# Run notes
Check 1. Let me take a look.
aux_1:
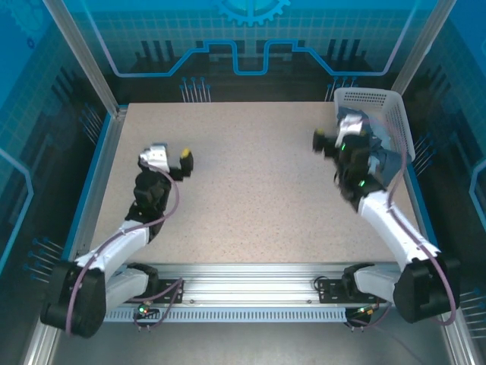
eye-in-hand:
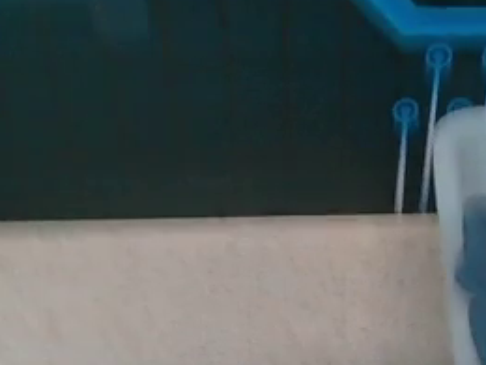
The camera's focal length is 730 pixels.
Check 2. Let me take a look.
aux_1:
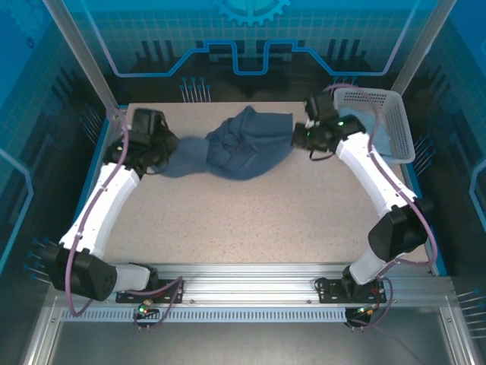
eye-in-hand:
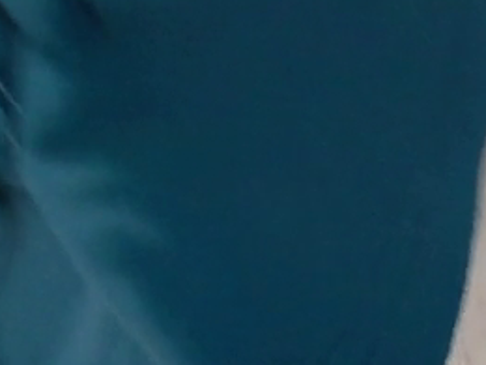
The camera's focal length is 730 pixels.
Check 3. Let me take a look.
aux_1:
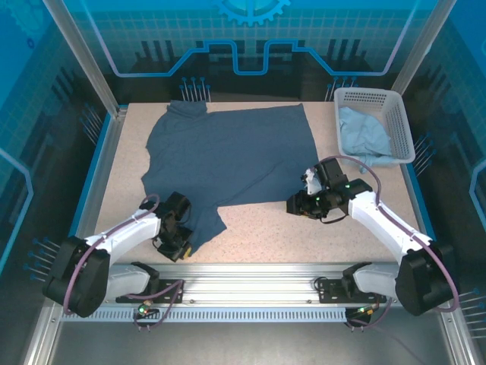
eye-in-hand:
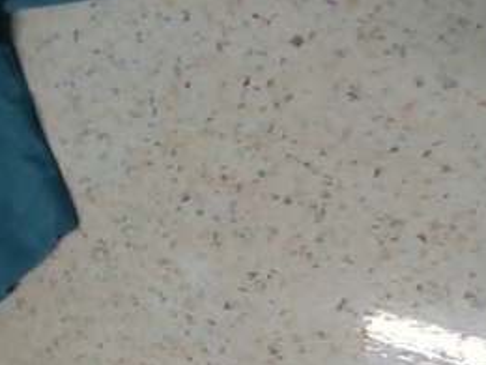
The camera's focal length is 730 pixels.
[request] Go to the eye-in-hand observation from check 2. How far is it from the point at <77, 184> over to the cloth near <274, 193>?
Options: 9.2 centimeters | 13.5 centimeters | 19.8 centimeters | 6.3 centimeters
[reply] 9.2 centimeters
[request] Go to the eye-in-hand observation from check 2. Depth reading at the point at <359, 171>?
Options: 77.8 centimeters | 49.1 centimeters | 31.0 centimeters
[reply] 31.0 centimeters
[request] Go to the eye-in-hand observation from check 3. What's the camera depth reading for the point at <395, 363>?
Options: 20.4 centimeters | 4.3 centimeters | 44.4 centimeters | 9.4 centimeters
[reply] 20.4 centimeters
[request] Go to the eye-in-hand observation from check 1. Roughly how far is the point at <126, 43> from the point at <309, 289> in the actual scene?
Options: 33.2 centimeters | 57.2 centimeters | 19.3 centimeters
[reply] 19.3 centimeters
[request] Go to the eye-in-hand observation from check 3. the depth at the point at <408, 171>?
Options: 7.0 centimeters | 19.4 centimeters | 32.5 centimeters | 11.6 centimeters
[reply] 19.4 centimeters
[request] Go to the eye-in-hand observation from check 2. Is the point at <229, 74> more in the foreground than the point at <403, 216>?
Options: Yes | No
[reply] No
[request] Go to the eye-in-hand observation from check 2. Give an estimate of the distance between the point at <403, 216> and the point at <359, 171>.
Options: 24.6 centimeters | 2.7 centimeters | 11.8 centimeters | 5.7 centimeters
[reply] 2.7 centimeters
